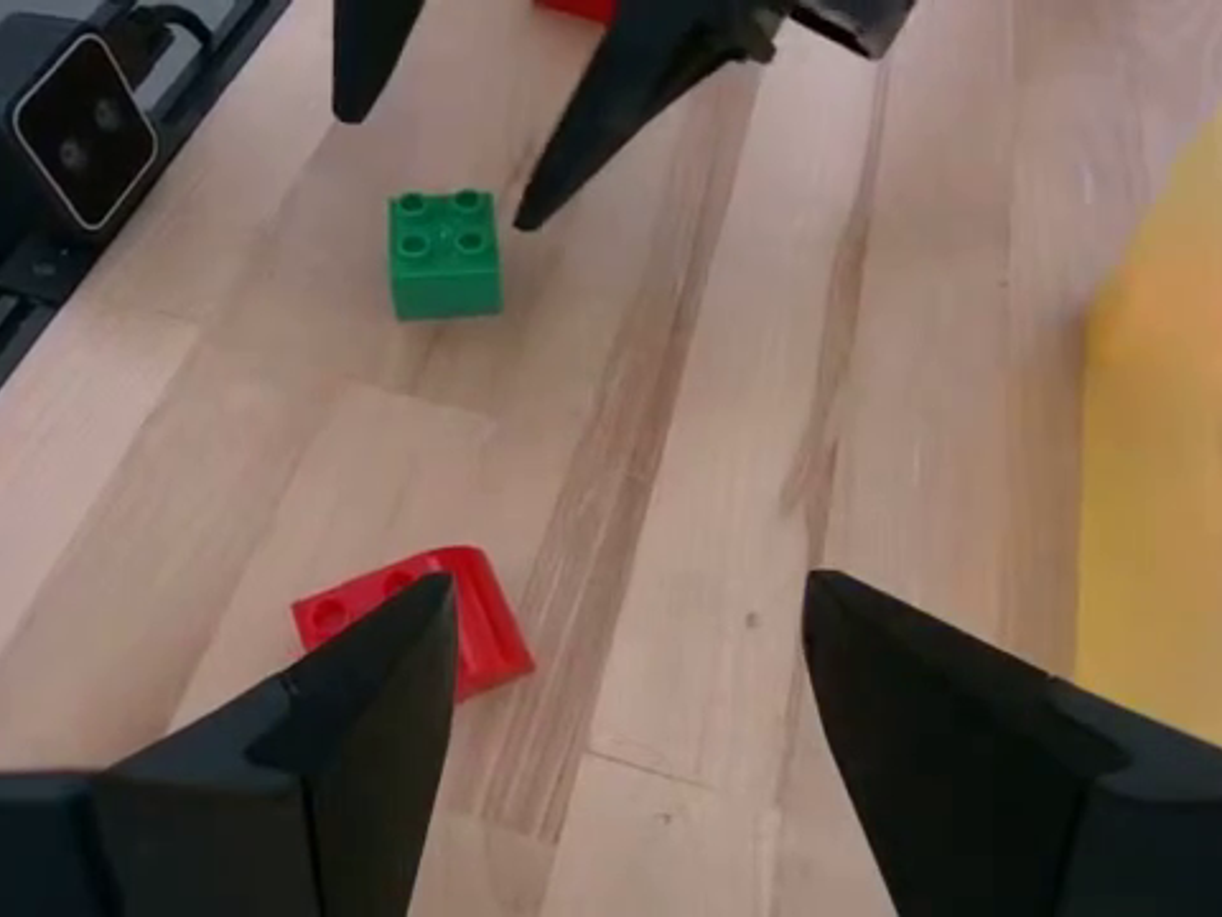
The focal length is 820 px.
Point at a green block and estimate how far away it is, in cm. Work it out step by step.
Location: (446, 240)
Edges: (439, 196), (448, 316)
Apparent size = √((448 - 439)² + (316 - 196)²) = 120 px
Physical size ≈ 3.4 cm
Distance = focal length × physical size / apparent size = 820 × 3.4 / 120 = 23.2 cm
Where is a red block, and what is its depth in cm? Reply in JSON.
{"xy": [497, 661], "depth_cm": 18.2}
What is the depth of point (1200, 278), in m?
0.187
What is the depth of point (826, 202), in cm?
27.2
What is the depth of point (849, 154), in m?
0.284
